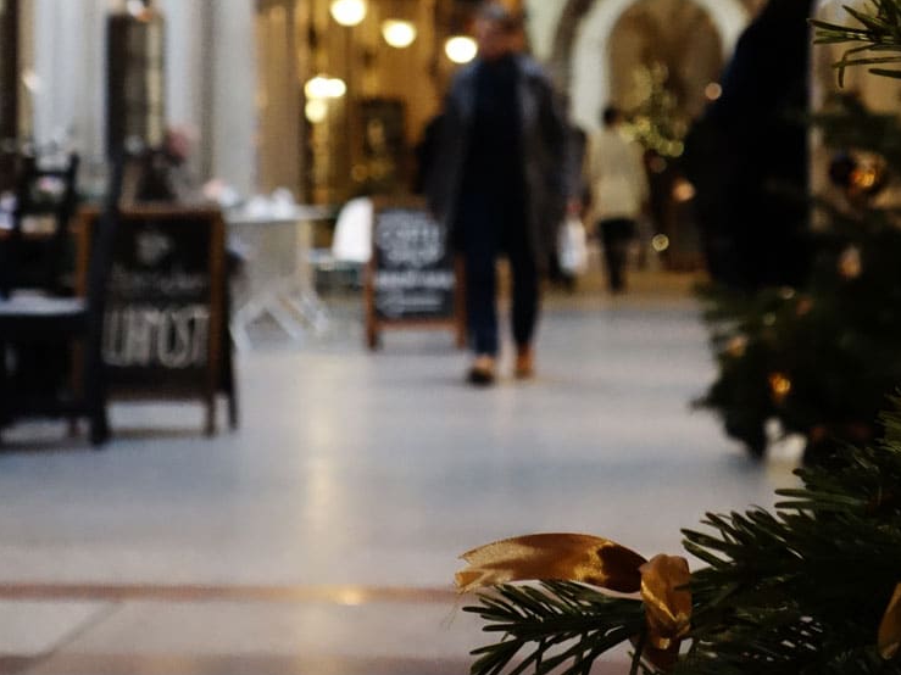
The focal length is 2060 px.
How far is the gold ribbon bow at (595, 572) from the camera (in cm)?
111.6
